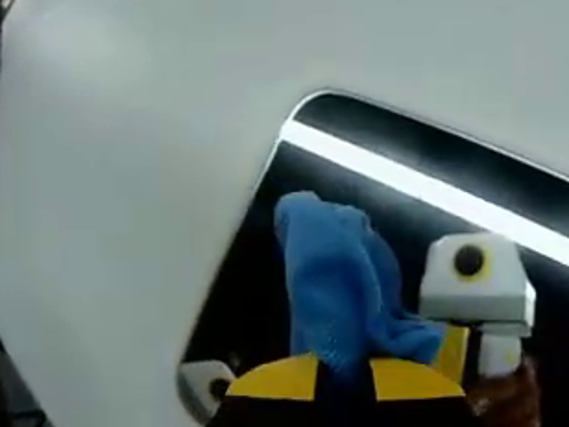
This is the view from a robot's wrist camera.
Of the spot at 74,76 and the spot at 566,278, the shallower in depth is the spot at 566,278.
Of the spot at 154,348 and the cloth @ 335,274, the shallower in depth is the cloth @ 335,274.
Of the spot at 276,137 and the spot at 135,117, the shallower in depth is the spot at 276,137.
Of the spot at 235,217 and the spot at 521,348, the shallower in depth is the spot at 521,348.
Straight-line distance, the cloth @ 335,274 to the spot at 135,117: 0.162 metres.
